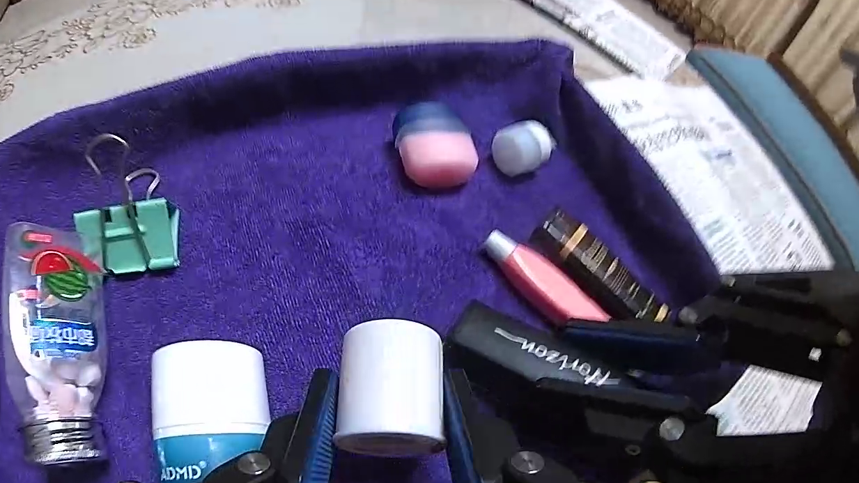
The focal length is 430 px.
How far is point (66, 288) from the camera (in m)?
0.112
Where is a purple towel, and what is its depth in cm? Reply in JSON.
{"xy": [308, 237], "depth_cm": 16.8}
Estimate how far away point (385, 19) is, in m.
0.272
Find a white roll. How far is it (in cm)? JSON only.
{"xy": [389, 400], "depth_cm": 9.9}
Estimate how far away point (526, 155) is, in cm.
19.1
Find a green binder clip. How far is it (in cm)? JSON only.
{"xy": [134, 237], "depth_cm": 14.2}
